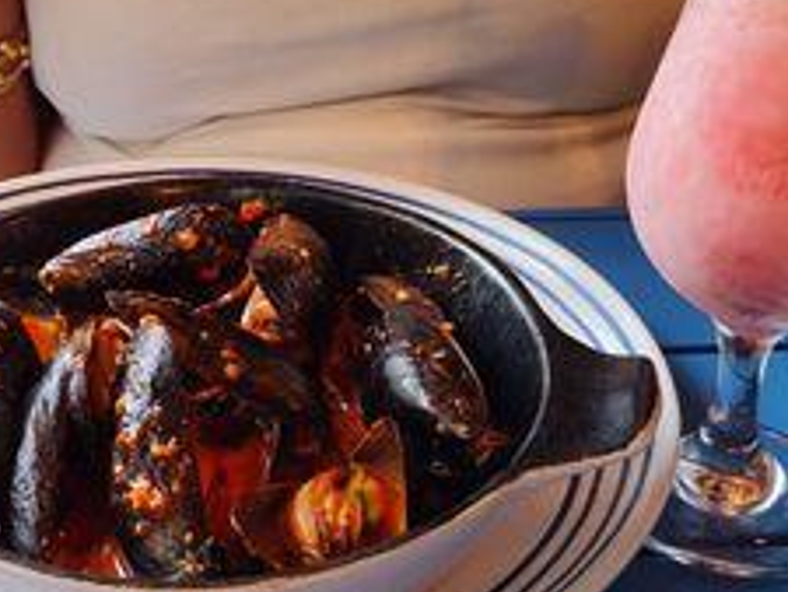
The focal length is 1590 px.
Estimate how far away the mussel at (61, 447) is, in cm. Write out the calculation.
Endpoints: (84, 320), (82, 572)
True size ~ 8.2 cm
Apparent size = sqrt((84 - 82)**2 + (572 - 320)**2) = 252 px
Distance from the camera = focal length * true size / apparent size = 1590 * 8.2 / 252 = 51.7 cm
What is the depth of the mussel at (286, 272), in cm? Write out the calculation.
Endpoints: (298, 216), (277, 349)
True size ~ 4.9 cm
Apparent size = sqrt((298 - 277)**2 + (349 - 216)**2) = 135 px
Distance from the camera = focal length * true size / apparent size = 1590 * 4.9 / 135 = 57.7 cm
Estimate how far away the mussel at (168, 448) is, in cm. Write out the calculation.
Endpoints: (145, 313), (169, 582)
True size ~ 8.3 cm
Apparent size = sqrt((169 - 145)**2 + (582 - 313)**2) = 270 px
Distance from the camera = focal length * true size / apparent size = 1590 * 8.3 / 270 = 48.9 cm
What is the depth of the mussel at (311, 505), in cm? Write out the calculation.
Endpoints: (240, 544), (406, 454)
True size ~ 5.7 cm
Apparent size = sqrt((406 - 240)**2 + (544 - 454)**2) = 189 px
Distance from the camera = focal length * true size / apparent size = 1590 * 5.7 / 189 = 48.0 cm
